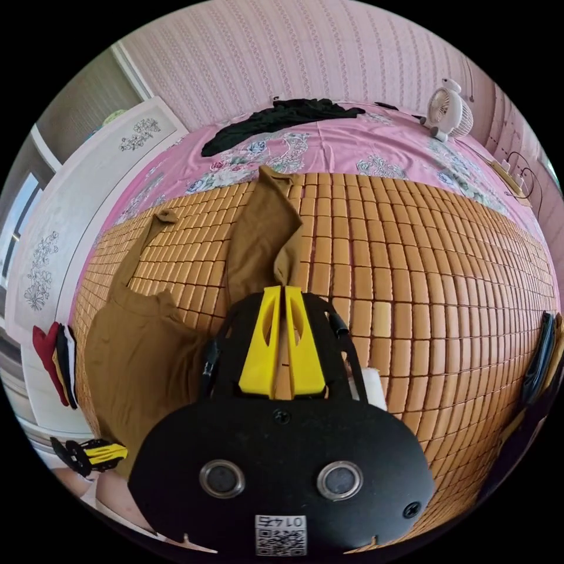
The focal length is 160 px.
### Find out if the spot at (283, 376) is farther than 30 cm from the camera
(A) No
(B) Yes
(A) No

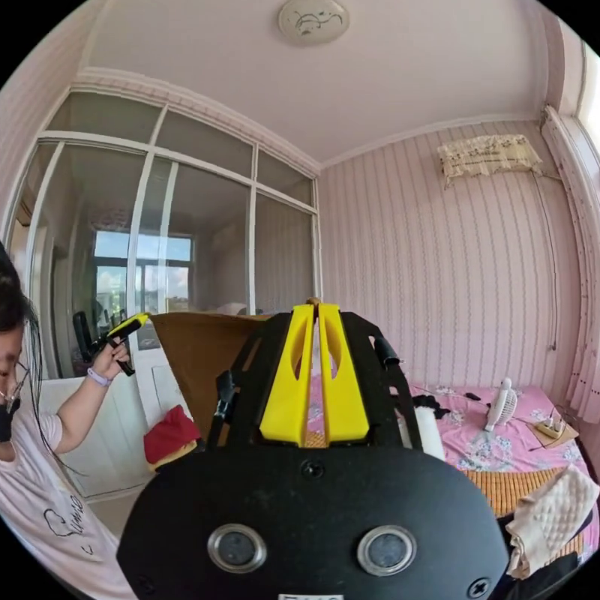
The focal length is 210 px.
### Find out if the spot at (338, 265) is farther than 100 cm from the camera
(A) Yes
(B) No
(A) Yes

